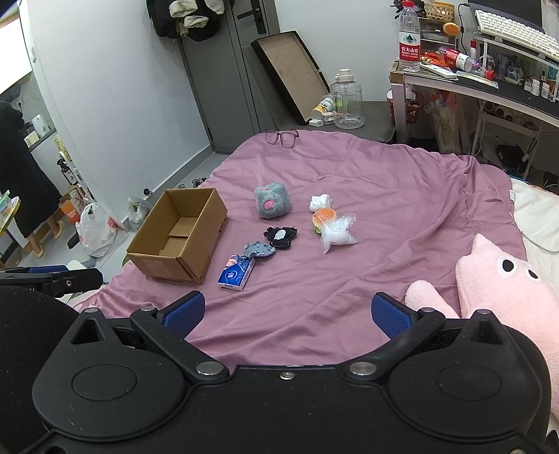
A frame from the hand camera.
Looking at the spot at pixel (x=363, y=260) and the spot at pixel (x=293, y=358), the camera sits closer to the spot at pixel (x=293, y=358).
The estimated depth of the spot at pixel (x=374, y=99) from the camera is 1.10 metres.
The distance between the lens and the spot at pixel (x=86, y=275) is 0.17 metres.
distance from the spot at pixel (x=363, y=260) to the spot at pixel (x=86, y=275) is roughly 0.42 metres
From the look of it, the spot at pixel (x=476, y=81) is 0.52 metres from the camera.
Seen from the camera, the spot at pixel (x=233, y=307) lies at a depth of 0.45 metres.
In the real scene, the spot at pixel (x=233, y=307) and the spot at pixel (x=374, y=99) are separated by 1.14 metres, point to point.
The Euclidean distance from the spot at pixel (x=293, y=358) to the spot at pixel (x=476, y=81) measures 0.85 metres.
